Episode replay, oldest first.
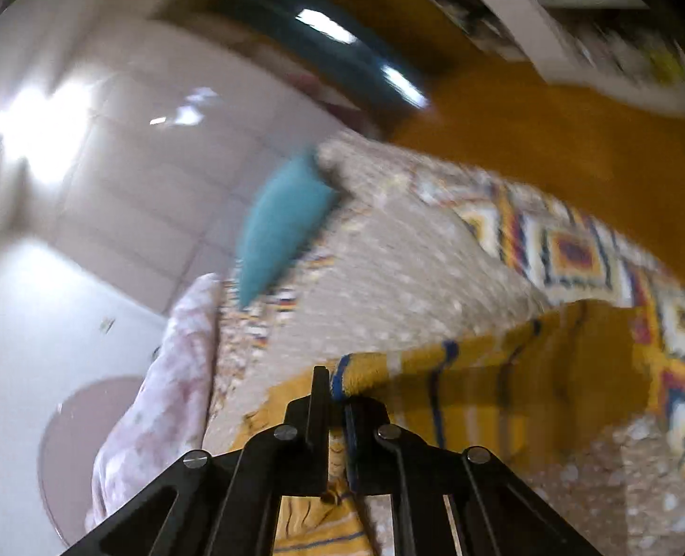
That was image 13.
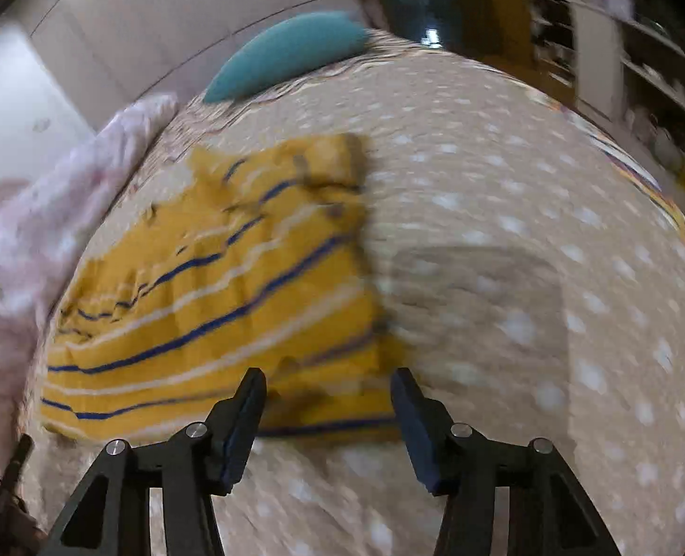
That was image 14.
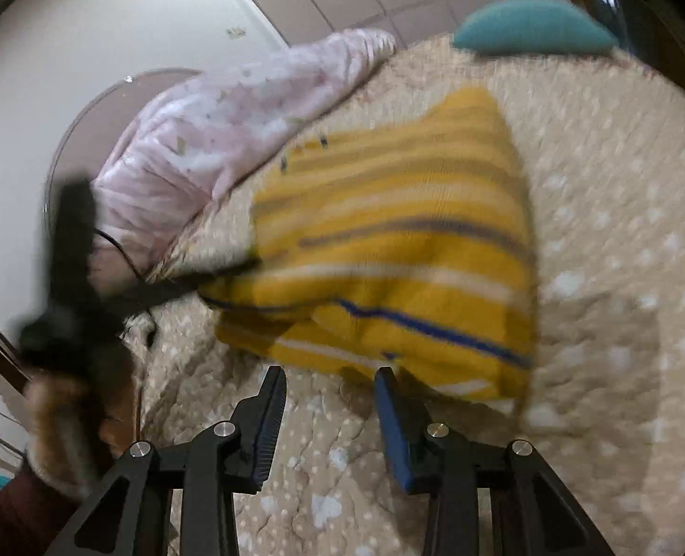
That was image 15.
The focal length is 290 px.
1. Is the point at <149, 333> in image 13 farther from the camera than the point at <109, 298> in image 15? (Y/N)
Y.
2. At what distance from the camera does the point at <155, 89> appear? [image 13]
4 feet.
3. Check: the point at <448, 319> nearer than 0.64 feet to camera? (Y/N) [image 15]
Y.
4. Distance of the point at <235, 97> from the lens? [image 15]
2 feet.
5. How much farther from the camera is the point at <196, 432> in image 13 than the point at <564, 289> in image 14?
2 feet.
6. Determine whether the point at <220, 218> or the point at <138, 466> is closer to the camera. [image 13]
The point at <138, 466>.
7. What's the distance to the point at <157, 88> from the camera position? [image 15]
4 feet.
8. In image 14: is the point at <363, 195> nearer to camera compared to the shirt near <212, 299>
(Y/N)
N.
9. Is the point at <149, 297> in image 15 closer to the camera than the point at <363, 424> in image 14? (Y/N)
N.
